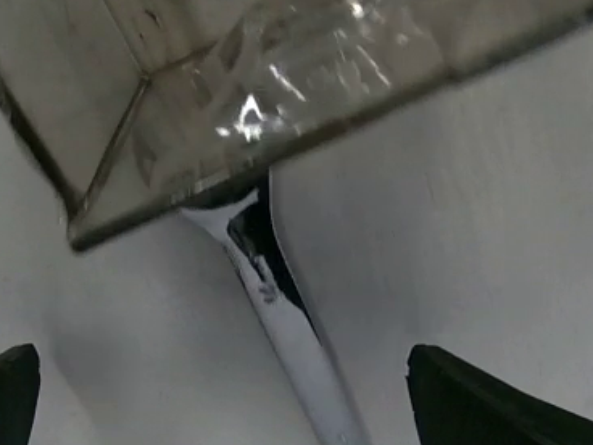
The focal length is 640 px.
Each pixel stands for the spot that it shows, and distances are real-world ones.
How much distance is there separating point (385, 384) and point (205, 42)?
3.72 inches

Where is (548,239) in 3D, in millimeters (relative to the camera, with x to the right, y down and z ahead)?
(55, 4, 146)

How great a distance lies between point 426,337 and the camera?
15.6cm

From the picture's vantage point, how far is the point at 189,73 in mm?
114

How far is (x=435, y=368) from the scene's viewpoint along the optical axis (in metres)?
0.13

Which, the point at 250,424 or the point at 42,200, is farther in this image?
the point at 250,424

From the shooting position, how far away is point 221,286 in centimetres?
14.5

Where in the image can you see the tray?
[382,49]

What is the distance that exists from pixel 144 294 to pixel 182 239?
0.02m

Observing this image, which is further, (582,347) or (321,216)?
(582,347)

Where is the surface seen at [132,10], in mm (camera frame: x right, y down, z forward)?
(-30, -39, 116)

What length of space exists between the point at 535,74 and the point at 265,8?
5.4cm

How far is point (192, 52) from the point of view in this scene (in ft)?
0.39

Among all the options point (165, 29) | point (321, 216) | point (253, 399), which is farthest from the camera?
point (253, 399)

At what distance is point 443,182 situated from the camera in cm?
13.8

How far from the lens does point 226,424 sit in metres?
0.16

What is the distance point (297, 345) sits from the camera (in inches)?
5.97
